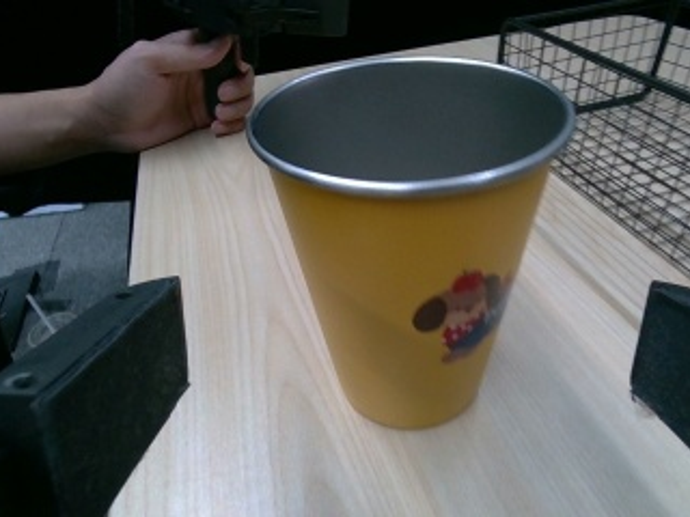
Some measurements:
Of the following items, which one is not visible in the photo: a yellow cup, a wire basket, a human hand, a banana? Banana
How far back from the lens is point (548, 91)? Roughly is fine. 13 centimeters.
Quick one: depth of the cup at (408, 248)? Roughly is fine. 11 centimeters.
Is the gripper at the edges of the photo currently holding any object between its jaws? No, the gripper's jaws are open and are not holding anything.
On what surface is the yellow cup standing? A light wooden tabletop
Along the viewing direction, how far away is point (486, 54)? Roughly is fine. 50 centimeters.
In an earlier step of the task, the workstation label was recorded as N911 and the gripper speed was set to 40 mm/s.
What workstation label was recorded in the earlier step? The workstation label was recorded as N911.
